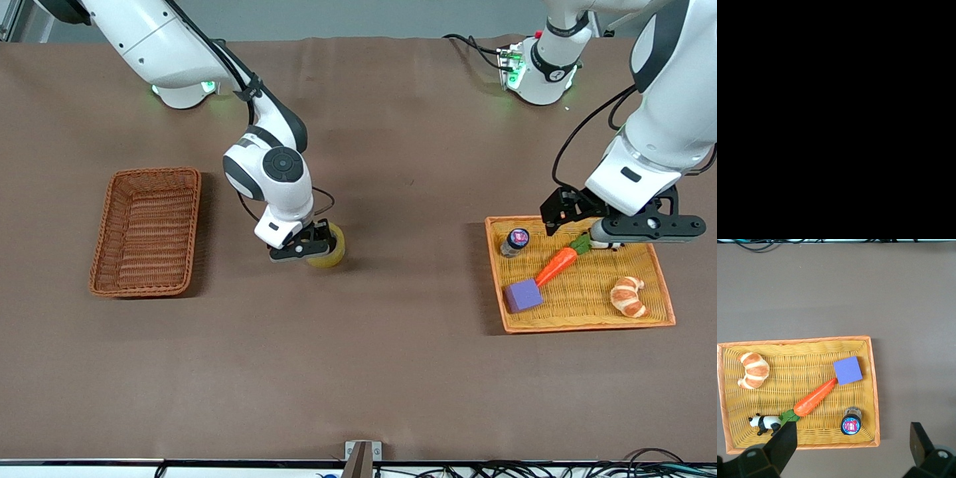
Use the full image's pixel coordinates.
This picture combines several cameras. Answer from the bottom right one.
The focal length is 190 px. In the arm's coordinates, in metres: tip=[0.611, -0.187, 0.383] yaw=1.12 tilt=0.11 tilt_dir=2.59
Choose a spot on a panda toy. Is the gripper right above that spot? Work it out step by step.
Panda toy: at (764, 423)
Spot straight below the gripper: (860, 385)
Offset right in the picture: about -0.258 m
Offset up in the picture: about -0.093 m
Picture right, in the arm's axes = (cos(yaw), sin(yaw)) = (cos(1.12), sin(1.12)) = (0.436, 0.900)
Picture up, in the arm's axes = (-sin(yaw), cos(yaw)) = (-0.900, 0.436)
Move = offset right * picture right + offset up * picture up = -0.258 * (0.436, 0.900) + (-0.093) * (-0.900, 0.436) = (-0.029, -0.273) m
Target = tip + move = (0.611, -0.187) + (-0.029, -0.273) = (0.582, -0.460) m
Length of the move = sqrt((-0.029)^2 + (-0.273)^2) = 0.275 m
Lined up (within 0.02 m)? 0.275 >= 0.02, so no
